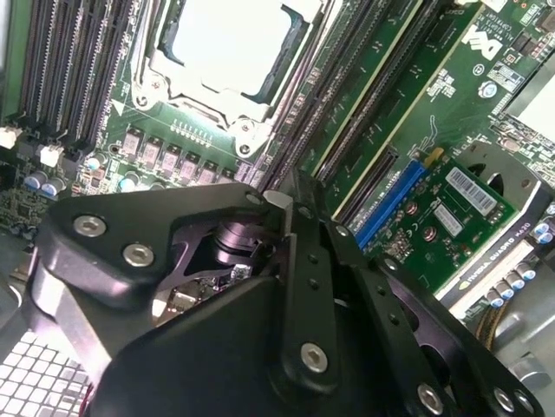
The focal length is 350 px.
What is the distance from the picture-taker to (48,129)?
0.17 meters

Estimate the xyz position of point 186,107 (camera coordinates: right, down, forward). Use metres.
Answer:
(-0.044, -0.048, 0.168)

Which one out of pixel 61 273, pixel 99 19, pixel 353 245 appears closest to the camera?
pixel 61 273

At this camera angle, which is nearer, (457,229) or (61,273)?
(61,273)

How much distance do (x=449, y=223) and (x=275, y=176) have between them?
9.0 cm

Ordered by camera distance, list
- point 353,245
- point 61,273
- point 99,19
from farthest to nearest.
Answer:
point 99,19, point 353,245, point 61,273

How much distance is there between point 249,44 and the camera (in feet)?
0.49

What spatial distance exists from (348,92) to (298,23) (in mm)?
39

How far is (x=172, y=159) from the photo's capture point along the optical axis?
0.18 m

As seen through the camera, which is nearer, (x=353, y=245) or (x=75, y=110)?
(x=353, y=245)

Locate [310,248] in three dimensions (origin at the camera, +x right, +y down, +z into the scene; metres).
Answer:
(0.010, 0.013, 0.101)

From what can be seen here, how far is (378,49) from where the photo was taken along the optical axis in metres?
0.15

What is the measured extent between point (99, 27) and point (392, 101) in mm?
137

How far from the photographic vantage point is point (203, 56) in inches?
6.02

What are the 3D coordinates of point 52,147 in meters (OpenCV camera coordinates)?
(-0.109, -0.029, 0.166)

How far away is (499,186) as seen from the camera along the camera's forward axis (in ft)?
0.45

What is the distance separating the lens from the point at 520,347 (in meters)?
0.22

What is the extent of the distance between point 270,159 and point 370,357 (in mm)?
125

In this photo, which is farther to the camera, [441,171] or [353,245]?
[441,171]

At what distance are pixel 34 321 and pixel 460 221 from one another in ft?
0.49

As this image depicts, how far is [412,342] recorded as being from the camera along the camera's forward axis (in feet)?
0.27

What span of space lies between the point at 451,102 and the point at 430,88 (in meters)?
0.01

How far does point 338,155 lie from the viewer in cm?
18.3
